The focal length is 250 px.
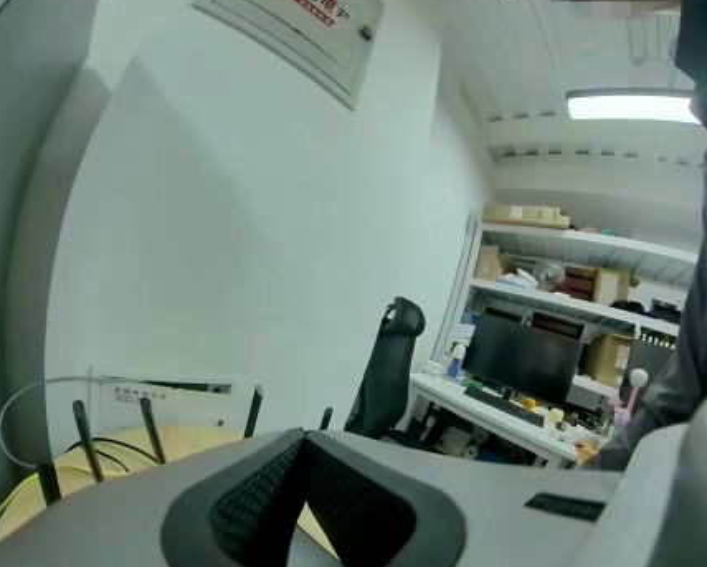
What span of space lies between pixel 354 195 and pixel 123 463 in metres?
0.81

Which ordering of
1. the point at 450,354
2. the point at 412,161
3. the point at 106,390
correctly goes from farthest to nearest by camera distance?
the point at 450,354 → the point at 412,161 → the point at 106,390

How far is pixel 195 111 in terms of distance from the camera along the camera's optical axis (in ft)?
1.24

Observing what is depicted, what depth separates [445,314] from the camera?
6.332 feet

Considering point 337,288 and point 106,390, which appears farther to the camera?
point 337,288

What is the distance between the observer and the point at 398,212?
874 millimetres

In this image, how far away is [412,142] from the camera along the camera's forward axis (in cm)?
88.0

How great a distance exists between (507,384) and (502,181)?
2.06 metres

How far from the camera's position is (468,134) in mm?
1836

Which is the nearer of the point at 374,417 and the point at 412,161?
the point at 412,161

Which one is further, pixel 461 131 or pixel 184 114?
pixel 461 131

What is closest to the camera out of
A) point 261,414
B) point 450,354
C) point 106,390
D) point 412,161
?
point 106,390

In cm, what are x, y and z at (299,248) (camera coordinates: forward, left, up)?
(61.1, 13.2, 8.8)

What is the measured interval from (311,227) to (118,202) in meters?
0.43

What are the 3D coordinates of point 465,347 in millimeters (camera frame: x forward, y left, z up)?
(1552, -728, -402)

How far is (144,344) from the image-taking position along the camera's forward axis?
1.231ft

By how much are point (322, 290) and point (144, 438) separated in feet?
1.82

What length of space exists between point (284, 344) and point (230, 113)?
1.850 ft

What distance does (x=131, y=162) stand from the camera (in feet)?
1.04

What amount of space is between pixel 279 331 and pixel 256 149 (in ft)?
1.43

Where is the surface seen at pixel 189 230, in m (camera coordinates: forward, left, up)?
(0.416, 0.314, 0.110)

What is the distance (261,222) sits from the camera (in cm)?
52.6

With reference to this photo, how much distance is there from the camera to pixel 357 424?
973 millimetres
